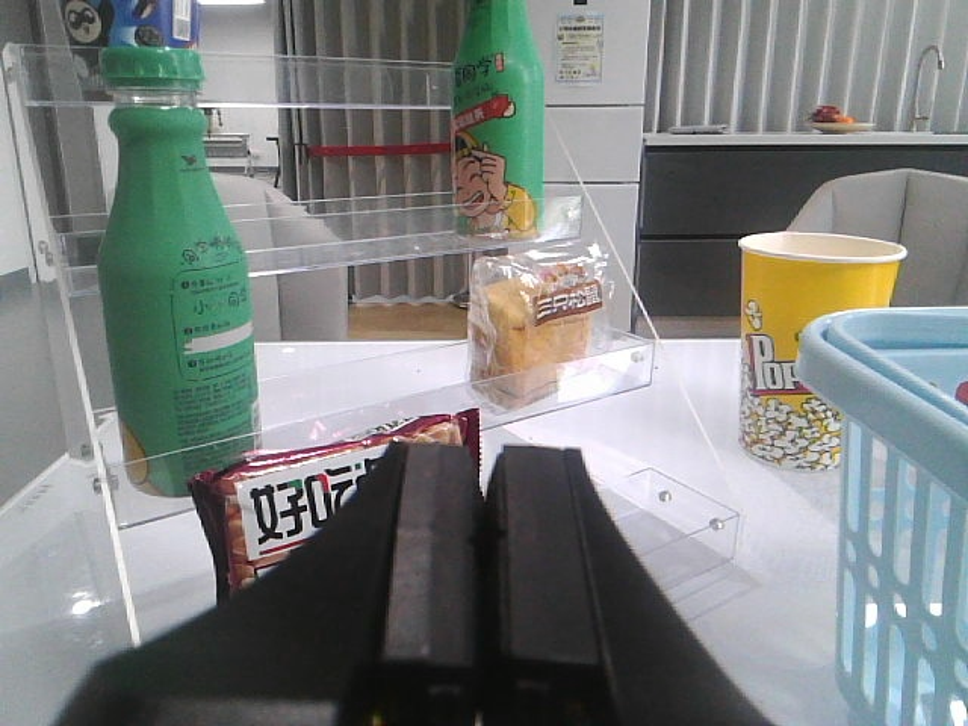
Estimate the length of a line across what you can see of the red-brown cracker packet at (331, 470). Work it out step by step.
Actual span ≈ 12.2 cm
Opposite edges: (207, 539), (434, 414)
Span in pixels = √((434 - 207)² + (539 - 414)²) = 259 px
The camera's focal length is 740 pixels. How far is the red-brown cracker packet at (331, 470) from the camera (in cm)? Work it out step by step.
Depth = focal length · actual span / span in pixels = 740 · 12.2 / 259 = 34.9 cm
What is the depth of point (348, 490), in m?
0.344
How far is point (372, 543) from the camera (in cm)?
8.6
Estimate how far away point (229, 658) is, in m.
0.064
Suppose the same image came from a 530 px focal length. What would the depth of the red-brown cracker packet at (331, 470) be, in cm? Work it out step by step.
Depth = focal length · actual span / span in pixels = 530 · 12.2 / 259 = 25.0 cm
